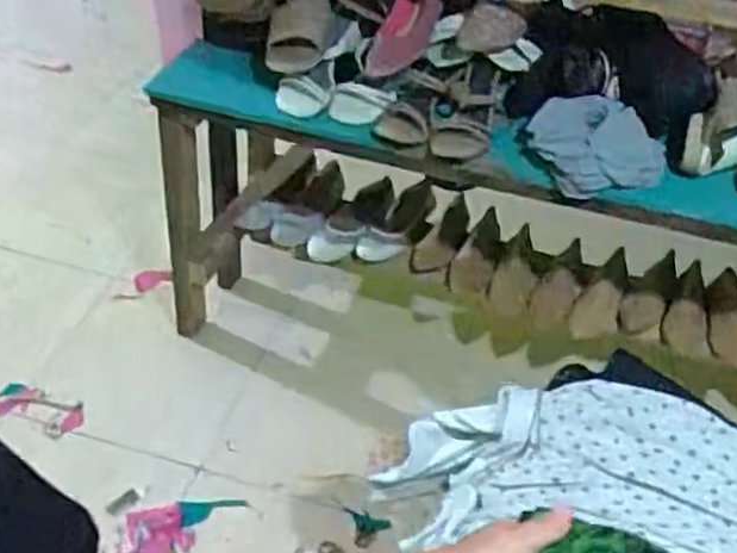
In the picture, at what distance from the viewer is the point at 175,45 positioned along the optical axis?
135.6 cm

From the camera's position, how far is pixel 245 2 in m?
1.198

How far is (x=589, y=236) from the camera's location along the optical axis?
1635mm

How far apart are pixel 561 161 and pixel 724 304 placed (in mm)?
582

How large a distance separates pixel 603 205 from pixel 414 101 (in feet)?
1.092

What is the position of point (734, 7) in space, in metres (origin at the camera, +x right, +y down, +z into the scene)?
(0.528, -0.388, 1.185)

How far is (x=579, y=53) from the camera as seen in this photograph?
1261 millimetres

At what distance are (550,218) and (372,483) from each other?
2.445 ft

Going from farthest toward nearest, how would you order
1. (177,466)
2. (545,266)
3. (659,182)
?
(545,266) > (177,466) > (659,182)

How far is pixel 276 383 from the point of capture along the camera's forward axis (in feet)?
5.676

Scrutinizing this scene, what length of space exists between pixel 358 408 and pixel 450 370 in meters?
0.212

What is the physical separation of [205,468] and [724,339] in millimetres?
995

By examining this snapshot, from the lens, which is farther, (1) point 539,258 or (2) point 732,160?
(1) point 539,258

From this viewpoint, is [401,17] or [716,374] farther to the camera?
[716,374]

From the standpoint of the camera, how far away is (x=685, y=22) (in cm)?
121.3

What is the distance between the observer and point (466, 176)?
4.117 feet

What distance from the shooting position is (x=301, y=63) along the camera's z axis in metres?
1.239

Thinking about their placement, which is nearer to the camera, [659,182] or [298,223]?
[659,182]

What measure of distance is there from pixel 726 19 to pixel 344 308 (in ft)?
3.139

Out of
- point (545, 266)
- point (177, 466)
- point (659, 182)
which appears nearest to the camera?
point (659, 182)

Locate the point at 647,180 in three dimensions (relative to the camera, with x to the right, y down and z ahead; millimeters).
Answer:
(410, -141, 1211)

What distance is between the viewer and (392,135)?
4.208ft

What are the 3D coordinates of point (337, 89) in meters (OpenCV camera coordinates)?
(-0.047, -0.285, 1.286)
